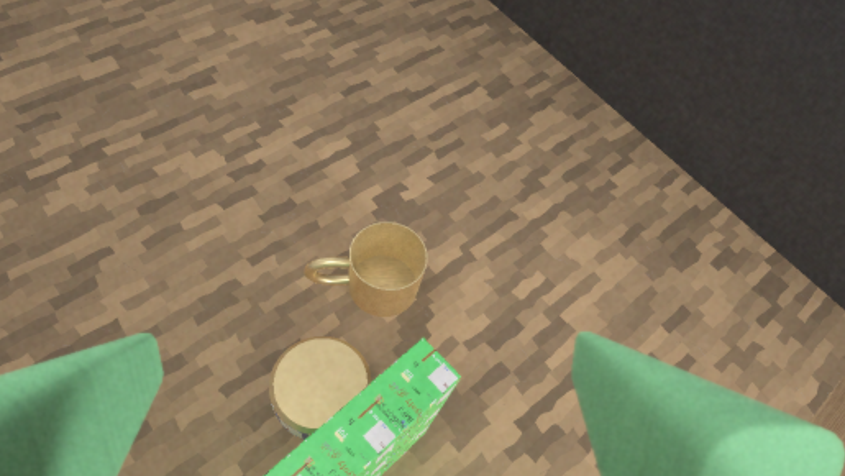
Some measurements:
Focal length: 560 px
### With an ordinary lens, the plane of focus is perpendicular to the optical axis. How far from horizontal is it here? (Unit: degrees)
approximately 33 degrees

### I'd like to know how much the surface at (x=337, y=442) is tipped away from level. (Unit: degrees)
approximately 0 degrees

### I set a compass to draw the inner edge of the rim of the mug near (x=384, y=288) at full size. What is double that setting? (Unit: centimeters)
approximately 6.8 cm

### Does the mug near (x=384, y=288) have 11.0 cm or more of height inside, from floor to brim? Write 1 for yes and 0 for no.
0

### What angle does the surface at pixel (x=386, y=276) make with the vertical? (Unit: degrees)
approximately 90 degrees

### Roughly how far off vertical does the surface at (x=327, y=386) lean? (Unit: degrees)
approximately 90 degrees

